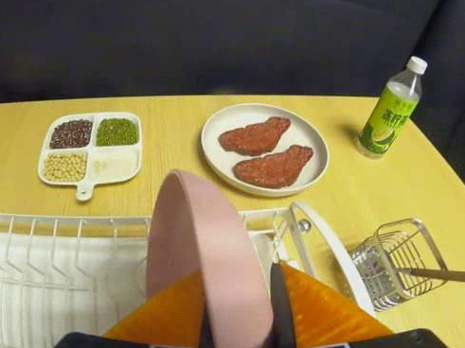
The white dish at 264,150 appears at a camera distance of 48.1 centimeters.
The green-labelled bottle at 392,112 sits 45.6 centimeters from the camera.
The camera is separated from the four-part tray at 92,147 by 41.5 centimeters.
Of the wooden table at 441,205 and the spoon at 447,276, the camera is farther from the wooden table.
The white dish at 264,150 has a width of 20.1 centimeters.
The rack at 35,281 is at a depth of 25.3 centimeters.
